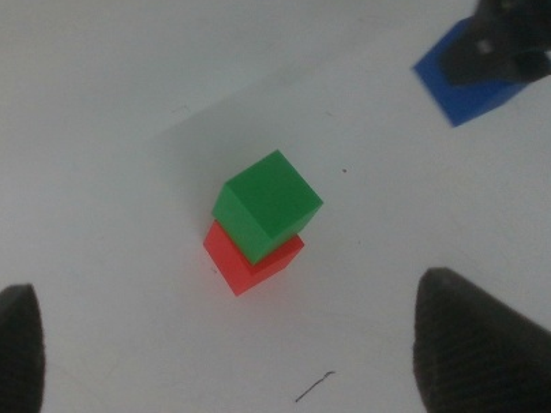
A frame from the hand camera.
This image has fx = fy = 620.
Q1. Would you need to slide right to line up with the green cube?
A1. yes

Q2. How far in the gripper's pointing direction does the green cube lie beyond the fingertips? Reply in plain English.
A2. It's 25.9 centimetres.

